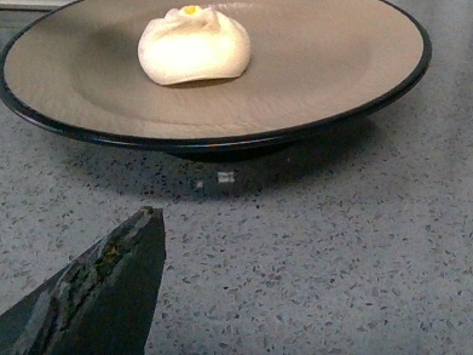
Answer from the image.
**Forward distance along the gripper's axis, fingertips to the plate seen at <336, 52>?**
About 7.7 inches along the axis.

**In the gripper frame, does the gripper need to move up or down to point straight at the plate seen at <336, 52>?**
It's down.

